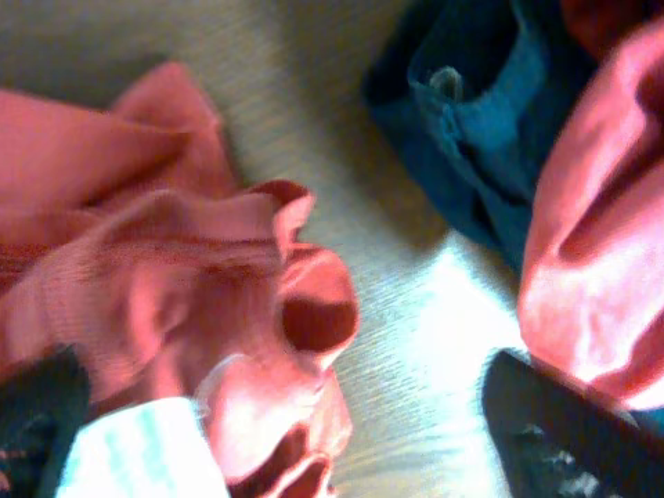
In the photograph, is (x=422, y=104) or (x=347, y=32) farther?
(x=347, y=32)

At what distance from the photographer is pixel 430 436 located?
0.775ft

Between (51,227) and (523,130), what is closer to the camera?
(523,130)

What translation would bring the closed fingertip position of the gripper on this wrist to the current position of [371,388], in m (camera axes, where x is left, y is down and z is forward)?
(-0.029, 0.033, 0.127)

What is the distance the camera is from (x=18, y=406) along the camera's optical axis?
0.242 feet

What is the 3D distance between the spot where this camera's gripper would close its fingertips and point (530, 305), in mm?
74

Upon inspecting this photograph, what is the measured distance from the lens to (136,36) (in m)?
0.160

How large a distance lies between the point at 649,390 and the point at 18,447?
15.7 cm

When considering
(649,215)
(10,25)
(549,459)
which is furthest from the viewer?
(10,25)

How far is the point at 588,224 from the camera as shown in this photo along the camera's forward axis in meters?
0.117

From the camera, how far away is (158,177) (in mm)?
169

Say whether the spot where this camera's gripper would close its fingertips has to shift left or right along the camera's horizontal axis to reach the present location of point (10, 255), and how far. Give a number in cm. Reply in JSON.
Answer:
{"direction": "left", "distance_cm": 10.6}

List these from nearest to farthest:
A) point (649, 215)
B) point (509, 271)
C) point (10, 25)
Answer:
1. point (649, 215)
2. point (10, 25)
3. point (509, 271)

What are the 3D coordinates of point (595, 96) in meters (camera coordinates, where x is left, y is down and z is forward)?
(-0.065, -0.038, 0.118)

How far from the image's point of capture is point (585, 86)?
12.8 centimetres

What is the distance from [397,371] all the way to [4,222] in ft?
0.589

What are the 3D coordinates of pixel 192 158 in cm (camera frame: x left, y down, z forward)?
(5.5, -3.6, 17.2)

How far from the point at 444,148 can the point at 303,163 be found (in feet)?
0.225

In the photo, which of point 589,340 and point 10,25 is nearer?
point 589,340

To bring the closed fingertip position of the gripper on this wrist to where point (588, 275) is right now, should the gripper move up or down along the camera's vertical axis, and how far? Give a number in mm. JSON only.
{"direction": "up", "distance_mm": 28}

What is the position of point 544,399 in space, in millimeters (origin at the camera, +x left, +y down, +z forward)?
(-39, 28, 87)

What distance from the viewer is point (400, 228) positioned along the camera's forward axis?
20.0cm

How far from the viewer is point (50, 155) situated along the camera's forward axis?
0.512 ft

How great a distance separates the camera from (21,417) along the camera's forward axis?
0.075m

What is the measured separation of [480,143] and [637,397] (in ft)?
0.279

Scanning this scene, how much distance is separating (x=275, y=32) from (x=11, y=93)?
103 millimetres

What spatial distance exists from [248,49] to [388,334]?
138 millimetres
